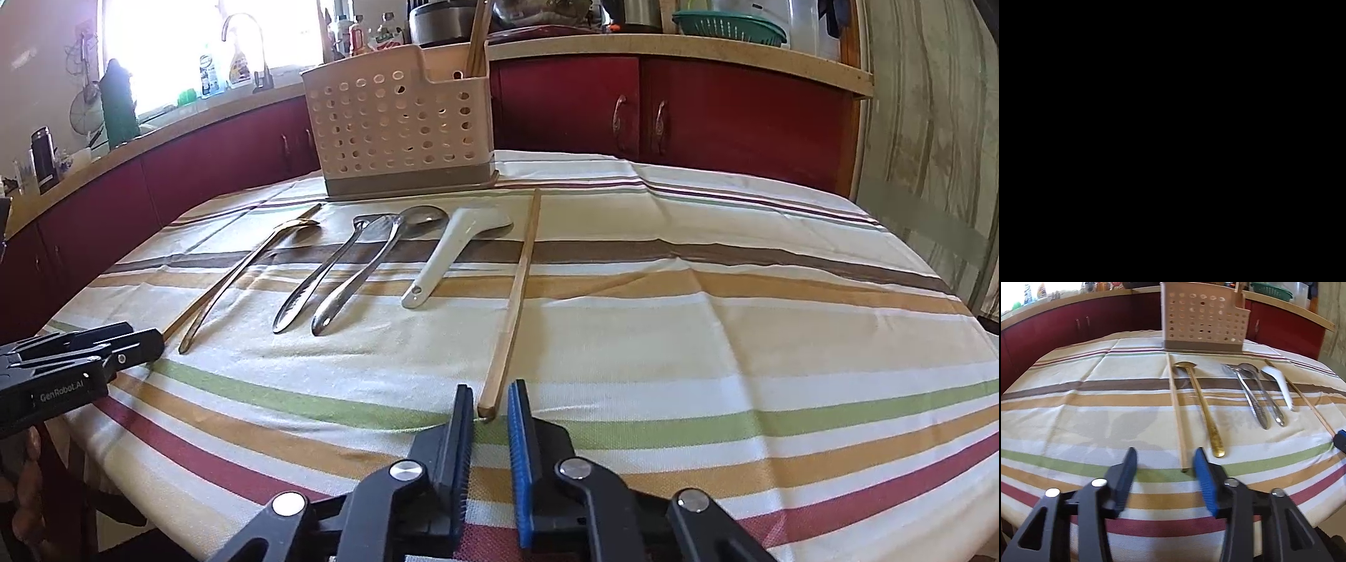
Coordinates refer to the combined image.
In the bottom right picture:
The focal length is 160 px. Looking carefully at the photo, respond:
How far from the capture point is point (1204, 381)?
22.0cm

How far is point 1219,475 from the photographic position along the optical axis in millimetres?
83

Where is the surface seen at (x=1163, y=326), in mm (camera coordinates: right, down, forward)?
(-19, -185, 277)

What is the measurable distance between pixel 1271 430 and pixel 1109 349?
1.138 feet

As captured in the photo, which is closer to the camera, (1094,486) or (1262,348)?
(1094,486)

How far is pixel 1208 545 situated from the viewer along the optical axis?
0.266 ft

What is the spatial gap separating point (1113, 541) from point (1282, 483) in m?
0.139

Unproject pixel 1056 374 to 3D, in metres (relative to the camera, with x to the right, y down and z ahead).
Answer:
(-0.226, -0.090, 0.244)

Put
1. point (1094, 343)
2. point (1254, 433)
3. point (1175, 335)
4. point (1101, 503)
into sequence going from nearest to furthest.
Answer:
1. point (1101, 503)
2. point (1254, 433)
3. point (1175, 335)
4. point (1094, 343)

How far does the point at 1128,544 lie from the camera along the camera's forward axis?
0.080 metres

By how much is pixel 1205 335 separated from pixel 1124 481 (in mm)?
302

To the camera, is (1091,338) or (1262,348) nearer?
(1262,348)

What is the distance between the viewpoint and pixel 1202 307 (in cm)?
24.3

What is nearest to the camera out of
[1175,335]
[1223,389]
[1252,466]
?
[1252,466]

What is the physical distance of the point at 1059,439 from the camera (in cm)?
13.7

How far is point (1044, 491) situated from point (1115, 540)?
0.244ft

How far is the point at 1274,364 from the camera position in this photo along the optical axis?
30.1cm

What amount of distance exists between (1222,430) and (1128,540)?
0.419 ft

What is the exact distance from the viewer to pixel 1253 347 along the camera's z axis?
379mm

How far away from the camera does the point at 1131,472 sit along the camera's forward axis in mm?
95

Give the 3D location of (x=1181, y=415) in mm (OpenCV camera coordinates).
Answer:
(9, -7, 169)

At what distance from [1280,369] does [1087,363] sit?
401mm
